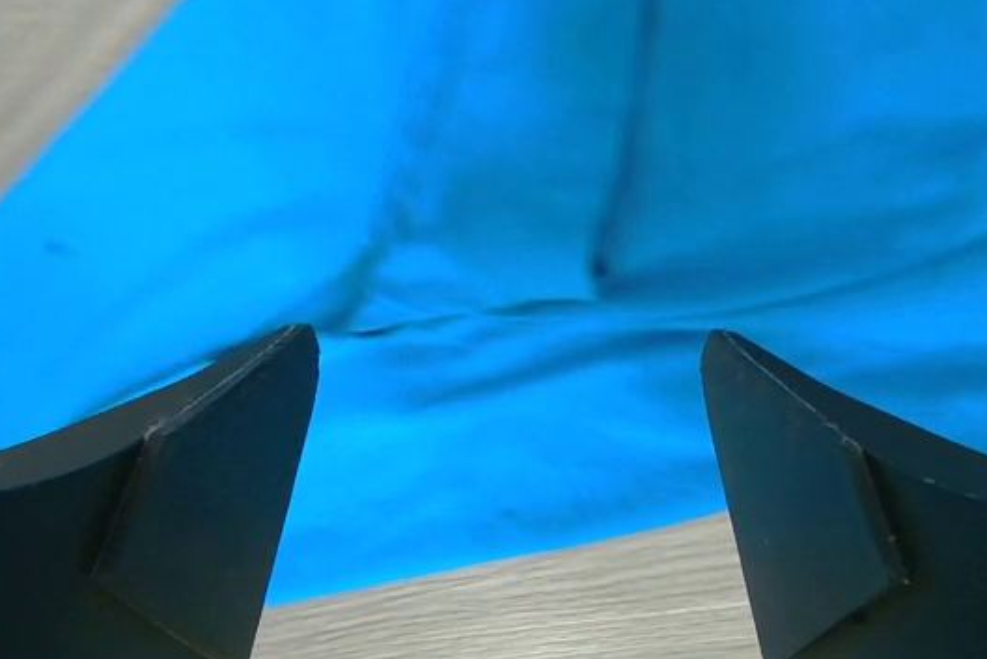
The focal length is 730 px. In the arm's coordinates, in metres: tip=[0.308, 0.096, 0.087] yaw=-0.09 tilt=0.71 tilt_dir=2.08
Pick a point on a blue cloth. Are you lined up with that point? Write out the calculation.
Blue cloth: pixel (536, 99)
Going straight down, the gripper lands at: (615, 261)
Offset right in the image: about -0.024 m
Offset up in the image: about 0.044 m
Image right, in the arm's axes = (cos(yaw), sin(yaw)) = (cos(-0.09), sin(-0.09)) = (0.996, -0.090)
Image up, in the arm's axes = (-sin(yaw), cos(yaw)) = (0.090, 0.996)
Move = offset right * image right + offset up * image up = -0.024 * (0.996, -0.090) + 0.044 * (0.090, 0.996) = (-0.020, 0.046) m
Target = tip + move = (0.308, 0.096) + (-0.020, 0.046) = (0.288, 0.142) m
Length of the move = sqrt((-0.020)^2 + 0.046^2) = 0.050 m
Lined up (within 0.02 m)? 0.050 >= 0.02, so no
